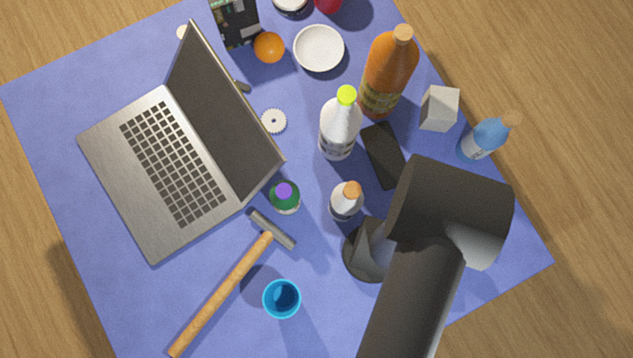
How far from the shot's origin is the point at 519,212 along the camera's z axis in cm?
102.8

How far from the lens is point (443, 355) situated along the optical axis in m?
1.61

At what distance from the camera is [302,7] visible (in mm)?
1079

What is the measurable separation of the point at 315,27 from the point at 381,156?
326 mm

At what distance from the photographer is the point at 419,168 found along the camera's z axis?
463mm

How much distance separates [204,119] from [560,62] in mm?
1461

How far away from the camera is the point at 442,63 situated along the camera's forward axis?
181.1 centimetres

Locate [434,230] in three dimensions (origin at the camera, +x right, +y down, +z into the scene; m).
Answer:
(0.112, 0.049, 0.455)

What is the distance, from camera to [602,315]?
64.90 inches

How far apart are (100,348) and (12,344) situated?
0.29 metres

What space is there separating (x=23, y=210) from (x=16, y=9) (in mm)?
775

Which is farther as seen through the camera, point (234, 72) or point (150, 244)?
point (234, 72)

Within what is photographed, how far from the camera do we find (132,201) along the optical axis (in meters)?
1.00

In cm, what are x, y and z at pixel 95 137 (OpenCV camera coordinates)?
(-47.3, -8.9, 102.8)

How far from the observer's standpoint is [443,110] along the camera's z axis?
38.66 inches

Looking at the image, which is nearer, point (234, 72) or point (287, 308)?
point (287, 308)

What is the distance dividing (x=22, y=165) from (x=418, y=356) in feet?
5.60

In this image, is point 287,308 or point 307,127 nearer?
point 287,308

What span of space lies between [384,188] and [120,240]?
0.56m

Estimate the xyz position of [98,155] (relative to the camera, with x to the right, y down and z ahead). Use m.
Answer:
(-0.464, -0.050, 1.020)

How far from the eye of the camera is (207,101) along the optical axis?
957mm
